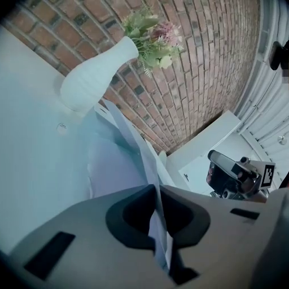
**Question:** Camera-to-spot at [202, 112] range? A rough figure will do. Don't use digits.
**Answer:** Thirty-one inches.

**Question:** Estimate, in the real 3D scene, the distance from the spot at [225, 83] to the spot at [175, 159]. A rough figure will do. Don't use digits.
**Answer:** Forty-four inches.

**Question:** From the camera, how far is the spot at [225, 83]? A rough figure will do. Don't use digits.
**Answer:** Twenty-one inches.

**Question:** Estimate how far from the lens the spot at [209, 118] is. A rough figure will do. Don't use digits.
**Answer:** Forty inches.

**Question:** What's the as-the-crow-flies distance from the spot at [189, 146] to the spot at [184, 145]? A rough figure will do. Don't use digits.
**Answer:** Three inches.

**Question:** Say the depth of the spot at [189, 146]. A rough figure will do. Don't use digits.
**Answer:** Forty-two inches.

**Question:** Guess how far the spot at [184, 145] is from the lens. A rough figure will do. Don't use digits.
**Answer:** Forty-four inches.

